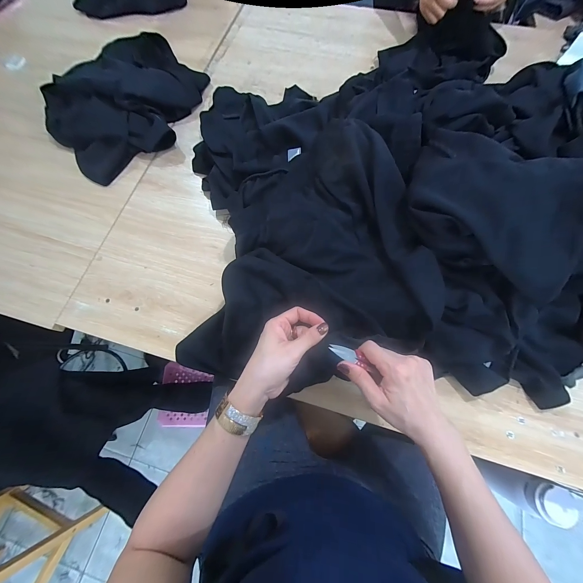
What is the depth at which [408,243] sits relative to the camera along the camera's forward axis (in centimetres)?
36.7

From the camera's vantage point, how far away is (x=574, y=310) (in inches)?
16.46

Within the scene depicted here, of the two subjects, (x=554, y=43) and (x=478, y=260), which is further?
(x=554, y=43)

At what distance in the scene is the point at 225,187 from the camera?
1.754ft

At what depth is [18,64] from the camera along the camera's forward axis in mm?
728

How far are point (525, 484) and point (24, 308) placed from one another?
3.401 ft

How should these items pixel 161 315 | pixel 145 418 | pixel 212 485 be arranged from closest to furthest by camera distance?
pixel 212 485
pixel 161 315
pixel 145 418

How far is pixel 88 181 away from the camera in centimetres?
60.3

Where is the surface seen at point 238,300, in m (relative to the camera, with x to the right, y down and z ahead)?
(-0.082, 0.014, 0.391)

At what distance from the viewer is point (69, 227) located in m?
0.562

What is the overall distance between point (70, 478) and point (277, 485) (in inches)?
22.51

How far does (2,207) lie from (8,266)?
17.2cm

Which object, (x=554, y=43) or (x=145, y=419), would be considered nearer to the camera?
(x=554, y=43)

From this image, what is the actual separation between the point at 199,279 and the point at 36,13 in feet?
3.546

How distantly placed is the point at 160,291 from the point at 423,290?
48.6cm

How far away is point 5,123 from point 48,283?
515 millimetres

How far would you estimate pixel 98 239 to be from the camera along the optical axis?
0.559 metres

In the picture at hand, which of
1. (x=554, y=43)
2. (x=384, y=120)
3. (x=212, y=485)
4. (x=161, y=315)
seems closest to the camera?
(x=212, y=485)

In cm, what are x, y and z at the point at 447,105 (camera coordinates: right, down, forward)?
(24.0, -28.6, 39.0)

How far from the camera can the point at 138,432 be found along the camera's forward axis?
3.646 feet

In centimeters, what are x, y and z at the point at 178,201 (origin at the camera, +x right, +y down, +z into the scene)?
(-26.2, -20.9, 59.0)

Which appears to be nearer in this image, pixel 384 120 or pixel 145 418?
pixel 384 120

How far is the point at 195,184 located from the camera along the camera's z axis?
1.977ft
